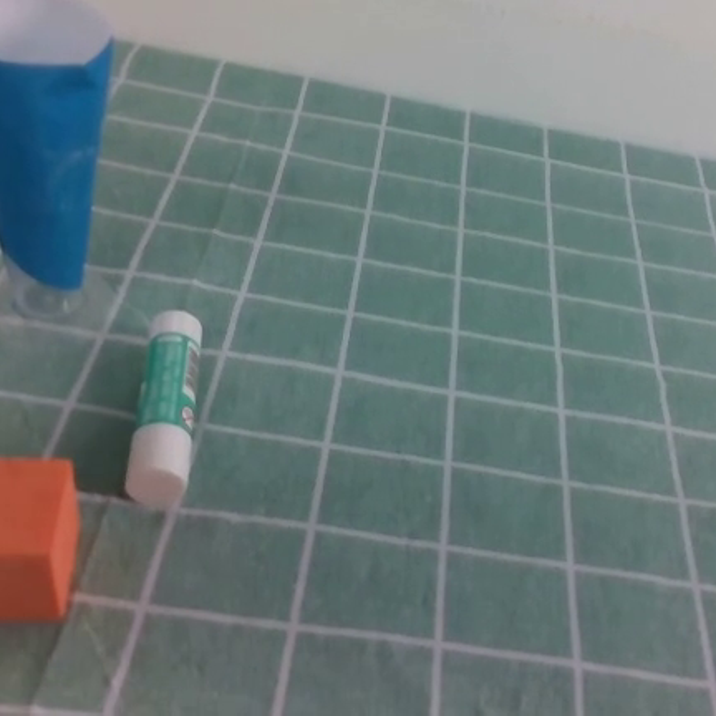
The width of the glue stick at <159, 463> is 20 mm.
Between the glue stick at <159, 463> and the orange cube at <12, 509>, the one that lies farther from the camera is the glue stick.
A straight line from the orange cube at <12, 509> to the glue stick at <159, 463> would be 56 mm long.
